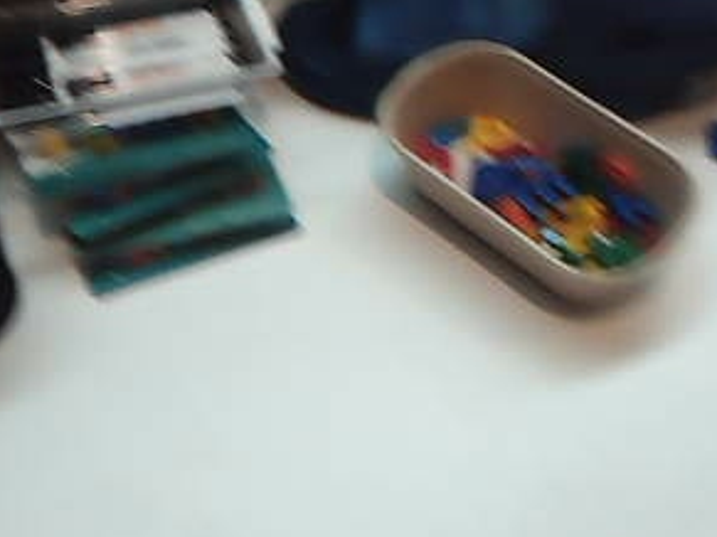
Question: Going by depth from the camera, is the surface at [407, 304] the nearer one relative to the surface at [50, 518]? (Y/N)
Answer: N.

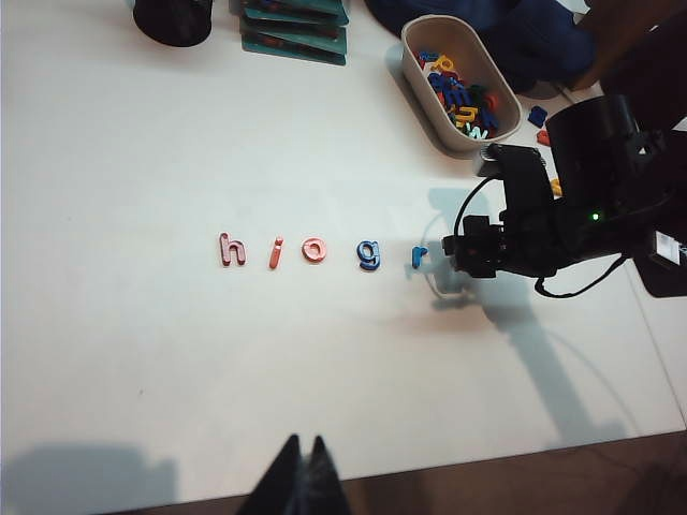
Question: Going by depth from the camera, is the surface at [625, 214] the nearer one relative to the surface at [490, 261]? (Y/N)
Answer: Y.

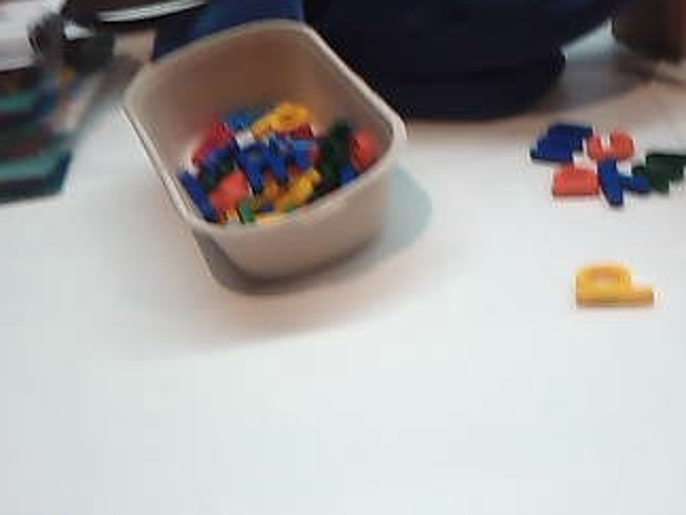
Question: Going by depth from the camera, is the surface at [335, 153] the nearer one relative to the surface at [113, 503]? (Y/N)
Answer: N.

